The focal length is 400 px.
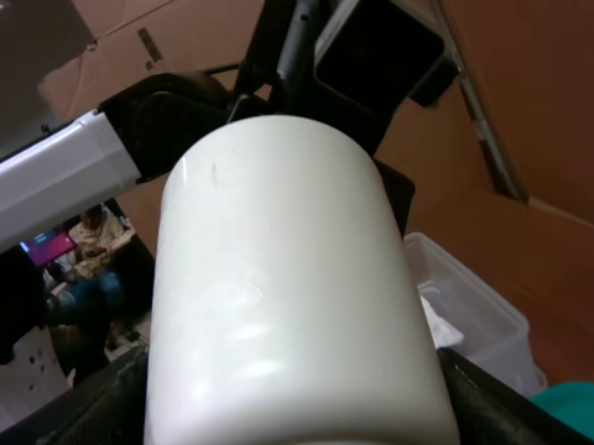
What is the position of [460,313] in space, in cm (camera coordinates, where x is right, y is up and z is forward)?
(23.4, -13.0, 57.5)

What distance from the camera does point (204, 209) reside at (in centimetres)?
9.6

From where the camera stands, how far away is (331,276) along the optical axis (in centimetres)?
8.1

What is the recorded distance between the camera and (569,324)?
0.52 m

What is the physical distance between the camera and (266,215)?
0.295 feet

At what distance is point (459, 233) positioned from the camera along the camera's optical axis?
84.9cm

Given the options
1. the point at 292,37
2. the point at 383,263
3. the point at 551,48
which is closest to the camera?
the point at 383,263

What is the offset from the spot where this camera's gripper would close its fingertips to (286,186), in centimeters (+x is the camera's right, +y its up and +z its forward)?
(-0.1, 4.3, 0.1)

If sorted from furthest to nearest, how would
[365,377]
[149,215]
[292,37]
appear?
[149,215], [292,37], [365,377]

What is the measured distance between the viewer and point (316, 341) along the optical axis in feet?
0.23

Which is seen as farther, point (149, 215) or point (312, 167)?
point (149, 215)

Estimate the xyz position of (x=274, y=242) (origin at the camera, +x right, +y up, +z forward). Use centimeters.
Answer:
(-0.5, -0.4, 8.5)

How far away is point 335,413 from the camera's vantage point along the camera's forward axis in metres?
0.07

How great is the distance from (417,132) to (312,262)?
3.021ft

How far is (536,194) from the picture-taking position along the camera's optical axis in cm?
74.8

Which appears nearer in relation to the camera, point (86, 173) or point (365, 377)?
point (365, 377)

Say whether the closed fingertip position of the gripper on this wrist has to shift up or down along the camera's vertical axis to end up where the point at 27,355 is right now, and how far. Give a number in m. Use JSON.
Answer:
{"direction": "down", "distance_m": 0.086}

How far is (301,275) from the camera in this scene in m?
0.08

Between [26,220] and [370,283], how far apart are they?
28.4cm

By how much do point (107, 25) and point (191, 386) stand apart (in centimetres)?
89.3

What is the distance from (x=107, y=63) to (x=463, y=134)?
31.10 inches

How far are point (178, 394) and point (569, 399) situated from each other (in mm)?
499

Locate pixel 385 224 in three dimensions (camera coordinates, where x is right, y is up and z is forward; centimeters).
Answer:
(2.2, 0.0, 10.2)

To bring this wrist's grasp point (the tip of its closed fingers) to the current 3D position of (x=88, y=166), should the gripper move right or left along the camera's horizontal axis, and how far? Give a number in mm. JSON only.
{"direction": "left", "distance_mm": 134}

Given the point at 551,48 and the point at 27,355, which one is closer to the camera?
the point at 27,355

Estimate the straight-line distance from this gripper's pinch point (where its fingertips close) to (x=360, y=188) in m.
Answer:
0.05

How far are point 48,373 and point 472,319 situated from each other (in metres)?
0.50
